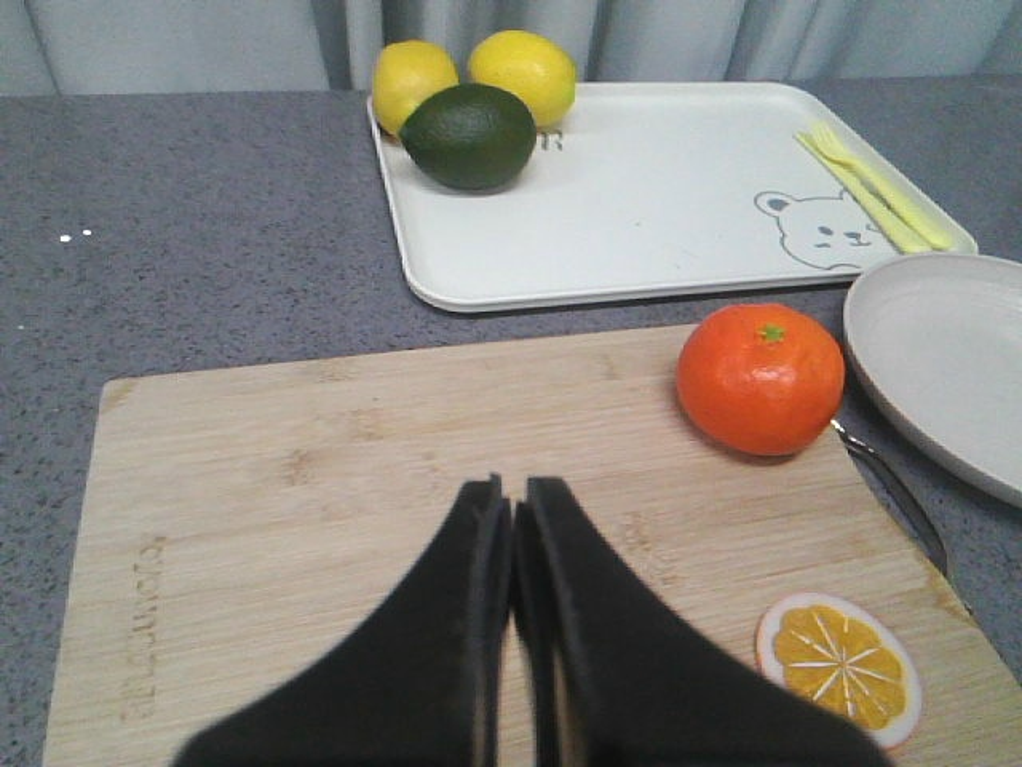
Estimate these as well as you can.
Rotate the picture 90 degrees anticlockwise: which edge, bottom or top, is the orange near 760,368 now closer to?
A. bottom
B. top
B.
Suppose the image is cut down the middle and the two halves trade places. Would the orange near 760,368 then sit in the left-hand half?
A. no
B. yes
B.
Where would you grab the plate near 934,318, its right or left side, to pull it out toward the nearest side edge of the image?
A. right
B. left
A.
